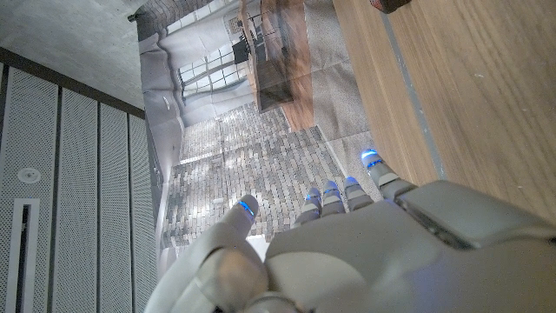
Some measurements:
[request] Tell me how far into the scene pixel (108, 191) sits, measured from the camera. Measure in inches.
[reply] 51.2
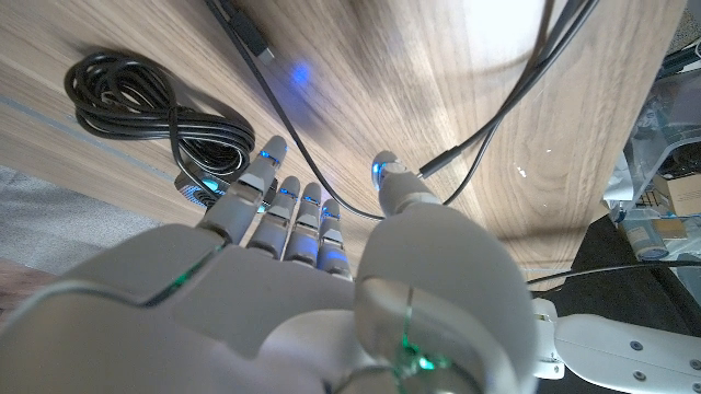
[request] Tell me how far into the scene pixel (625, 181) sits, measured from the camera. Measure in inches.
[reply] 42.8
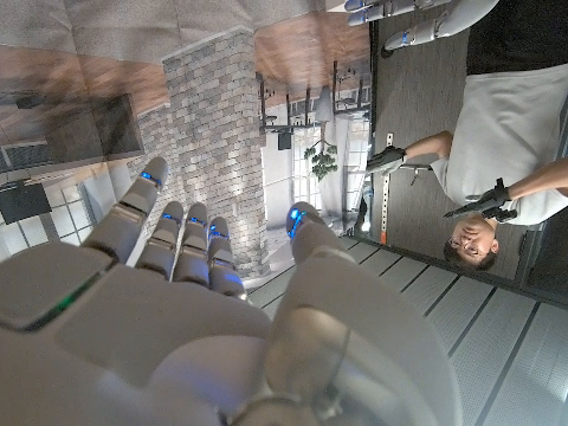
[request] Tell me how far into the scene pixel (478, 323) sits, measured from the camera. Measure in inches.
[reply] 66.4
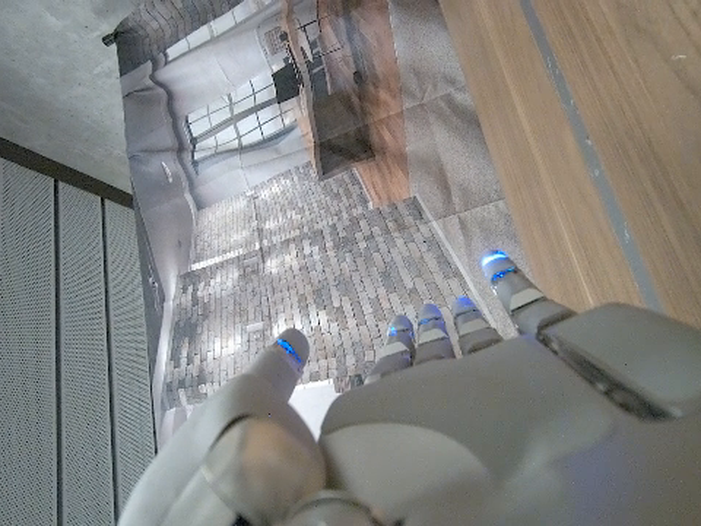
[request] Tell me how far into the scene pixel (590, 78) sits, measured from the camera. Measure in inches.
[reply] 9.4
